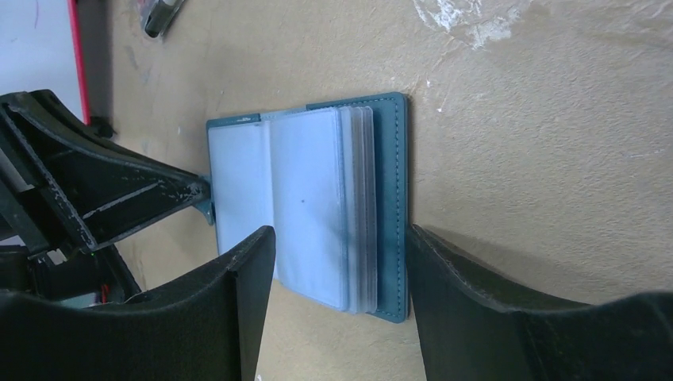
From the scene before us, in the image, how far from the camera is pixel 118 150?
0.23 m

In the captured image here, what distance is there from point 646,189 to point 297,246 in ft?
0.46

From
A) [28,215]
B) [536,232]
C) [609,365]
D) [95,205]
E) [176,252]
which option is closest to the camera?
[609,365]

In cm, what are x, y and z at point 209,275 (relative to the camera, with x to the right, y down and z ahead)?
(-3.5, 2.1, 9.1)

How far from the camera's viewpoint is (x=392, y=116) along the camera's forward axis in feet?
0.48

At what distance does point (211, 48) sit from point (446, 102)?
18.7cm

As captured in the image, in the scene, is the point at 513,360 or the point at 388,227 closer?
the point at 513,360

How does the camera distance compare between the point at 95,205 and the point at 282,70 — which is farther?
the point at 95,205

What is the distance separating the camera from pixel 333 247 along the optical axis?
0.526 ft

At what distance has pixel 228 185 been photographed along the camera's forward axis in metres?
0.23

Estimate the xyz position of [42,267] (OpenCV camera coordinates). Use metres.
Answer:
(-0.370, 0.088, 0.419)

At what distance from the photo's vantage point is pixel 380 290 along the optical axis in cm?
16.3

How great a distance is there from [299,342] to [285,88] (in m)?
0.15

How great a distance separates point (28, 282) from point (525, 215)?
527 millimetres

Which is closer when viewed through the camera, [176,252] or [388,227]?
[388,227]

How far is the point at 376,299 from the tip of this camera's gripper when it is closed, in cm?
4.0

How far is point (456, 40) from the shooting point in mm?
129

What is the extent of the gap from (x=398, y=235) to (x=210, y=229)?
18.0cm

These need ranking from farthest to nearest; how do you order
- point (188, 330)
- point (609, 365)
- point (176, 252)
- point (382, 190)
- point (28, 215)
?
point (176, 252) > point (28, 215) > point (382, 190) > point (188, 330) > point (609, 365)

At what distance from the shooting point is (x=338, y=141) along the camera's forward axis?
15.0cm

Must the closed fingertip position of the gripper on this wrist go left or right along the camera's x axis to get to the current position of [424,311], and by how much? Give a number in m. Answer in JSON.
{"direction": "right", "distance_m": 0.029}

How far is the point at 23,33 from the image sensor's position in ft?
1.21

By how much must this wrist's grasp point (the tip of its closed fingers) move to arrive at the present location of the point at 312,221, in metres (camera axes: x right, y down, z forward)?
(-0.013, -0.003, 0.019)

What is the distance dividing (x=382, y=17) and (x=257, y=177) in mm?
112

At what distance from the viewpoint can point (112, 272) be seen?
441 mm

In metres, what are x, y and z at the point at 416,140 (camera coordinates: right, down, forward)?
(0.031, -0.024, 0.145)

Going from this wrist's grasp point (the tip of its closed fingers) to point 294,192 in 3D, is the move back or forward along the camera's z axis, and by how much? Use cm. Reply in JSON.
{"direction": "forward", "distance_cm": 2.6}
